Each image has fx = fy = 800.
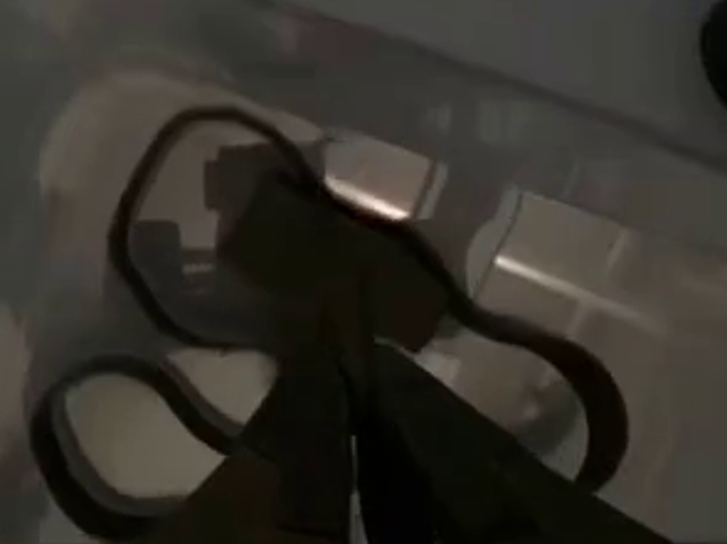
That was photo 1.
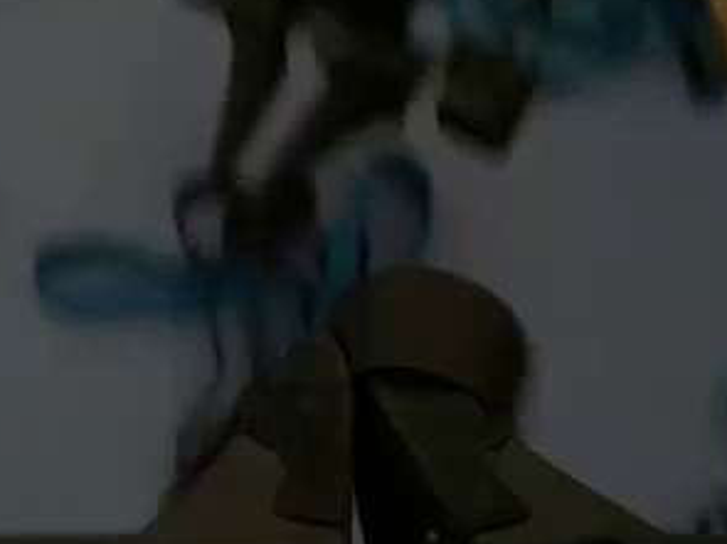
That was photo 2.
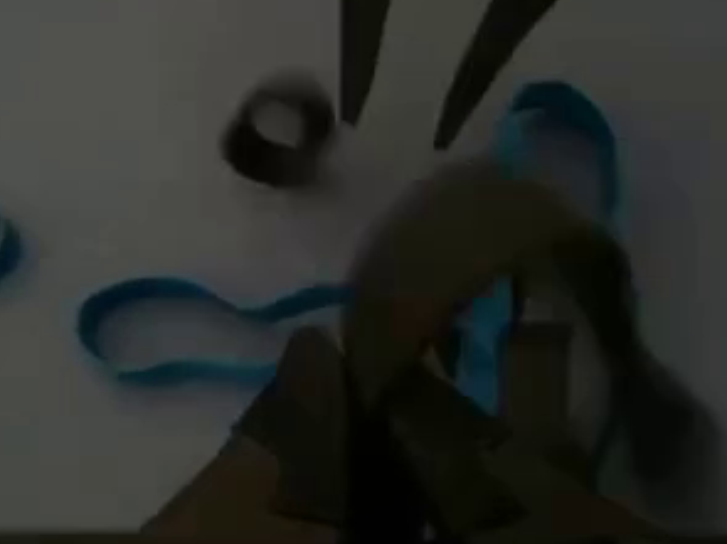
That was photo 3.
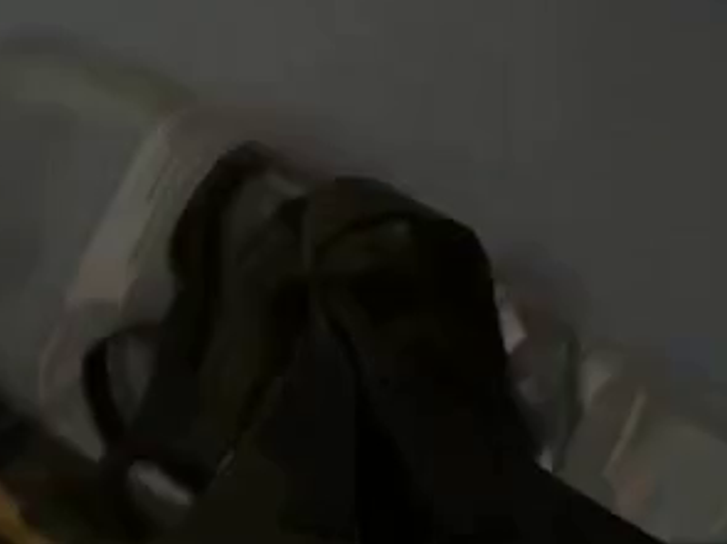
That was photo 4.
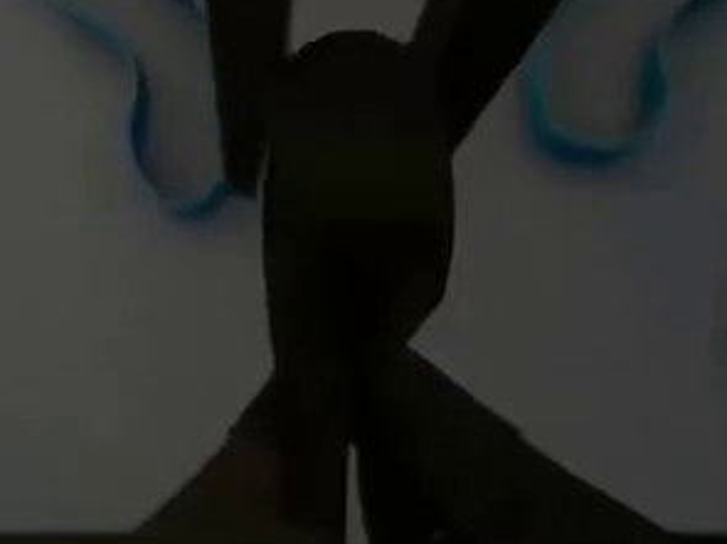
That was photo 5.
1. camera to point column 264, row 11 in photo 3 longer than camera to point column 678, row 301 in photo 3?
Yes.
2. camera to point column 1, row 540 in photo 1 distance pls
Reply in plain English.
22.0 centimeters from the camera.
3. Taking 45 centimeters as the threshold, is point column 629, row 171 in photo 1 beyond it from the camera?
No.
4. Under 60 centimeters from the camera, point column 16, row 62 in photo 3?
Yes.
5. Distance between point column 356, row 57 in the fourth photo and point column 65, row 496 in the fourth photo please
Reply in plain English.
Roughly 19.2 centimeters in a straight line.
